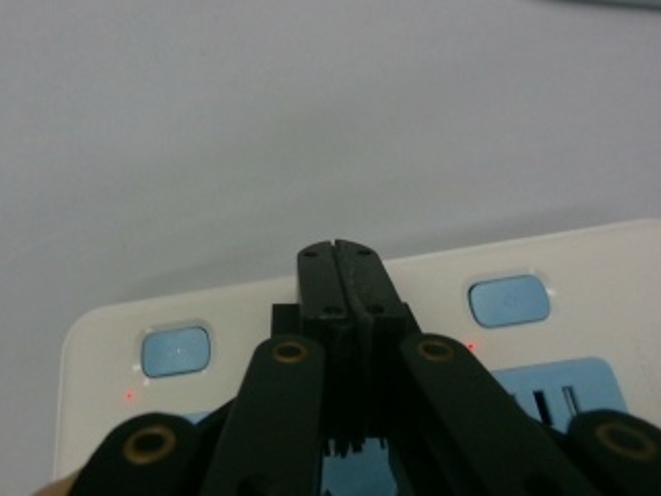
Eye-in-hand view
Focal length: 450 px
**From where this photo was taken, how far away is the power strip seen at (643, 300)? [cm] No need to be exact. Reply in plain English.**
The camera sees the power strip seen at (643, 300) at a depth of 11 cm.

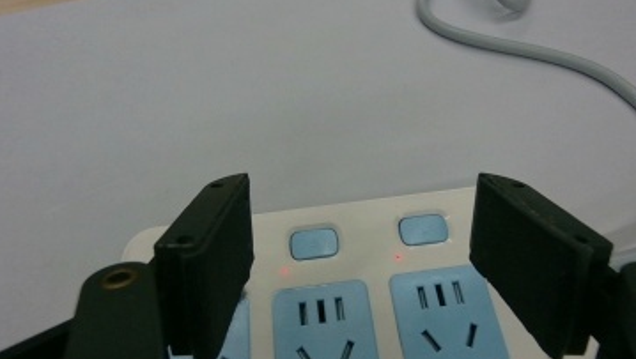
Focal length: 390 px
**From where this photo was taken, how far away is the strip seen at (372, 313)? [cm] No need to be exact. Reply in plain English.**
The camera sees the strip seen at (372, 313) at a depth of 13 cm.

